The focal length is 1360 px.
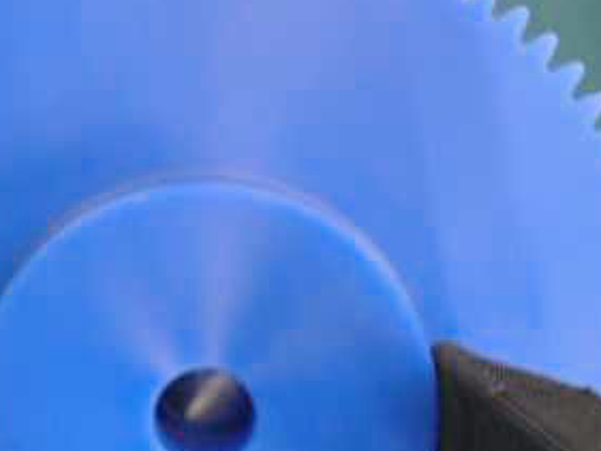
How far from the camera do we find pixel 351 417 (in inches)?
6.37

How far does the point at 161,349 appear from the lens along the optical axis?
16.1 centimetres

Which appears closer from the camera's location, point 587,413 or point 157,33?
point 587,413

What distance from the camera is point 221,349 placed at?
0.527ft

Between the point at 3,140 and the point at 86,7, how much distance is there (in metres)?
0.019

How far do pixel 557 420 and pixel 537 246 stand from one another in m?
0.047

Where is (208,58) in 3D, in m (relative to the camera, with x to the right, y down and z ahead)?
(-0.011, -0.020, 0.169)

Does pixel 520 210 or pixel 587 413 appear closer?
pixel 587 413

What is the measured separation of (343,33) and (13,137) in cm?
4.3

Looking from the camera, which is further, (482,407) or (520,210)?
(520,210)

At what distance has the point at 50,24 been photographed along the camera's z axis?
0.168 m

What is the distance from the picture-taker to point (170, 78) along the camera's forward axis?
169 millimetres

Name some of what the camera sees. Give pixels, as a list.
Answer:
- large gear [212, 137]

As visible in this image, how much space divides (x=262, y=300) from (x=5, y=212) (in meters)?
0.036

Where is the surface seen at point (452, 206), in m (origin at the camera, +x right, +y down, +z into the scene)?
(0.019, -0.002, 0.172)

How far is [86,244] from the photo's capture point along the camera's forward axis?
157 millimetres

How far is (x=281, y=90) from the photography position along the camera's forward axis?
6.67 inches

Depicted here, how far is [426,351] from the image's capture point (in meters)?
0.160
